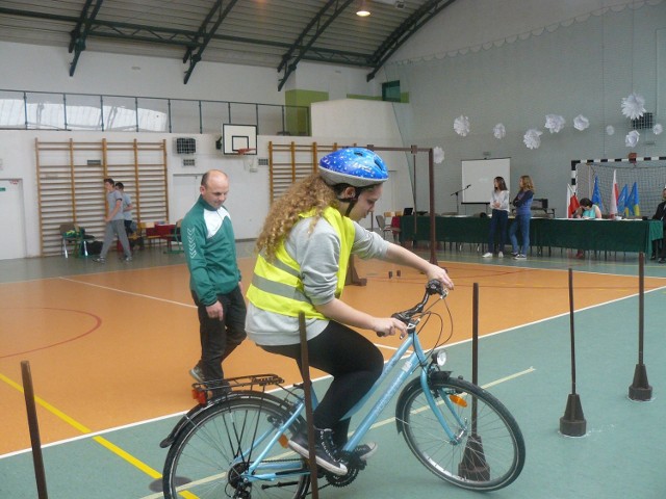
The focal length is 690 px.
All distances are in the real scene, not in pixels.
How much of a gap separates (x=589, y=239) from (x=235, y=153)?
10422mm

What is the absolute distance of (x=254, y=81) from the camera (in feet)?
74.0

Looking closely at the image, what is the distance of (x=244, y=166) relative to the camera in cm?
2011

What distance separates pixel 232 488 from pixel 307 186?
1.32 meters

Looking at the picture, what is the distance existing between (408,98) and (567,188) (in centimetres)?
735

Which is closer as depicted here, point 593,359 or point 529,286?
point 593,359

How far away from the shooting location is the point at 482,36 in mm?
21562

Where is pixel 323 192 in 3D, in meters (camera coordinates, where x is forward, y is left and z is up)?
(2.78, 0.04, 0.23)

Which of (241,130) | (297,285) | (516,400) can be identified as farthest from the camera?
(241,130)

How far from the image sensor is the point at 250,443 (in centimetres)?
292

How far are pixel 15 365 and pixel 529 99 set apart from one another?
17078mm

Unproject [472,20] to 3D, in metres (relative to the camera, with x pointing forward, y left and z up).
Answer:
(21.80, -4.44, 7.27)

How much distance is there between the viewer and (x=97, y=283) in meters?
11.3

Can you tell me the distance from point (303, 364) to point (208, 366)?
2480mm

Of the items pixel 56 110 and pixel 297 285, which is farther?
pixel 56 110

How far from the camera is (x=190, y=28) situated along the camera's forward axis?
20.3 metres

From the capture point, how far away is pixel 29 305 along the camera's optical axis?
9.23m

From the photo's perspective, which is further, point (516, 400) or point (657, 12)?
point (657, 12)

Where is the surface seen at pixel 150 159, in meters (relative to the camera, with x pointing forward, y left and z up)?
(18.39, 4.88, 2.41)

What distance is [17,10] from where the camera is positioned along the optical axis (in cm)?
1708

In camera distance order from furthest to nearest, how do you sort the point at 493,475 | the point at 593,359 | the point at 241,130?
the point at 241,130 → the point at 593,359 → the point at 493,475

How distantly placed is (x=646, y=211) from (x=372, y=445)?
15.5m

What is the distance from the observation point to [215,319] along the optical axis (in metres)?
4.54
